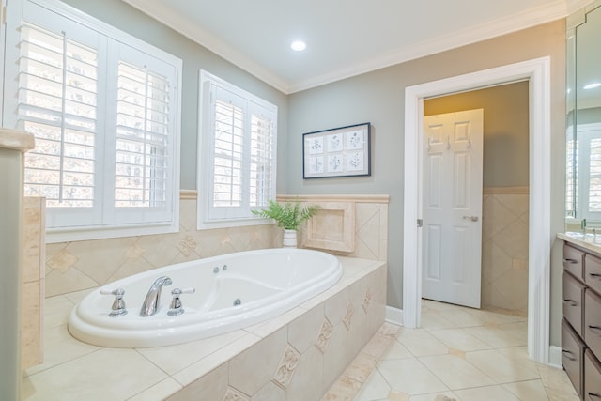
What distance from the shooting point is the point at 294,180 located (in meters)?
3.02

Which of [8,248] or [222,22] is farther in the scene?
[222,22]

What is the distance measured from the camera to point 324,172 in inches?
109

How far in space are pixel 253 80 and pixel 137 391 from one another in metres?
2.54

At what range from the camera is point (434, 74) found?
2.19 meters

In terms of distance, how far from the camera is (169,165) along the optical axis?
192cm

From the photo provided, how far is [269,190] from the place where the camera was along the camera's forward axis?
2.84 meters

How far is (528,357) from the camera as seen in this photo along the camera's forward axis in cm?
182

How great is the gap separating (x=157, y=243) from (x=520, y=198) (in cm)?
329

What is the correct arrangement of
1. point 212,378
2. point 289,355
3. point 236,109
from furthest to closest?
1. point 236,109
2. point 289,355
3. point 212,378

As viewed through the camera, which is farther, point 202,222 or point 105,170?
point 202,222

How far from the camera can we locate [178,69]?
1979 millimetres

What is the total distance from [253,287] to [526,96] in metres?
3.18

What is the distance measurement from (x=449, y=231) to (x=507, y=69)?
61.2 inches

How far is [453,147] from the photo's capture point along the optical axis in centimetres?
279

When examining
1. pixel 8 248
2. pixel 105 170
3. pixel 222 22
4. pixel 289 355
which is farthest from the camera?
pixel 222 22

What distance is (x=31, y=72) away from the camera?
1319 millimetres

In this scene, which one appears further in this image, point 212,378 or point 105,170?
point 105,170

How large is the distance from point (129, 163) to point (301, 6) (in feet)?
5.04

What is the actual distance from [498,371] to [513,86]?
8.56 ft

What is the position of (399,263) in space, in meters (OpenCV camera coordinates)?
(0.86, 0.55, 2.32)

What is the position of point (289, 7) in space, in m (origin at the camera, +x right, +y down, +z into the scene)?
(-0.07, -1.31, 1.80)

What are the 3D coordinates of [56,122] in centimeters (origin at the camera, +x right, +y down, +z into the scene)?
(-127, -41, 140)
